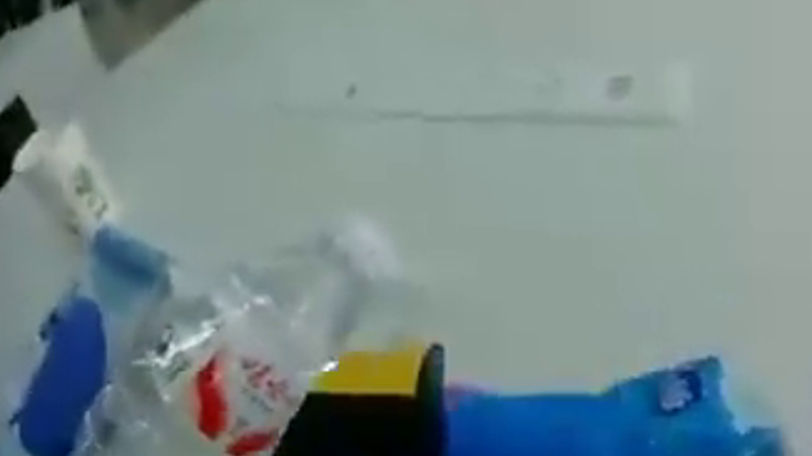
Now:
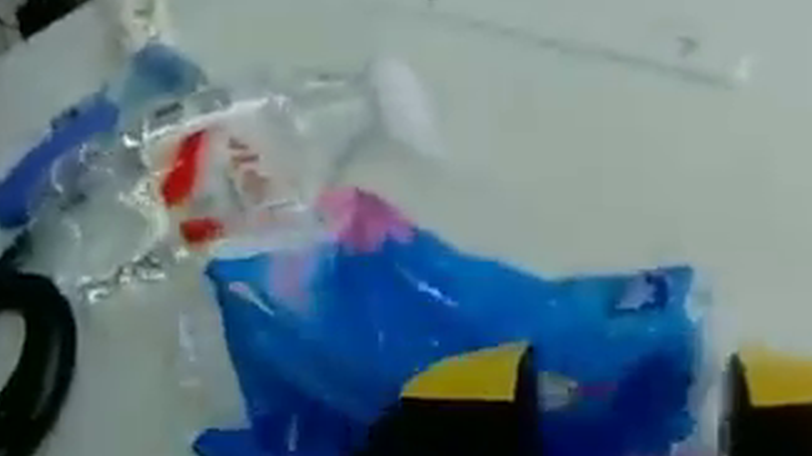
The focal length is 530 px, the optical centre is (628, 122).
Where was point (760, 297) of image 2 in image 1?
[762, 354]
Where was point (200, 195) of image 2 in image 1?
[235, 418]
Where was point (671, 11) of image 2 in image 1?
[595, 41]
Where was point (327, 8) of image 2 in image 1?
[255, 124]
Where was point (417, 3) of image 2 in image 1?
[342, 97]
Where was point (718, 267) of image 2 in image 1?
[717, 336]
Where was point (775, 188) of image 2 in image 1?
[747, 232]
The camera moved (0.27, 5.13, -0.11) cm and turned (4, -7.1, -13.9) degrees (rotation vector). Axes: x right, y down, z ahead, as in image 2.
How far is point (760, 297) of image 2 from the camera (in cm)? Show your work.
Same point in image 1: (762, 354)
Lens distortion: too large to triangulate
Depth ≈ 16.7 cm
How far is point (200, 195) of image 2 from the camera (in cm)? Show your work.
Same point in image 1: (235, 418)
Lens distortion: too large to triangulate
Depth ≈ 13.0 cm
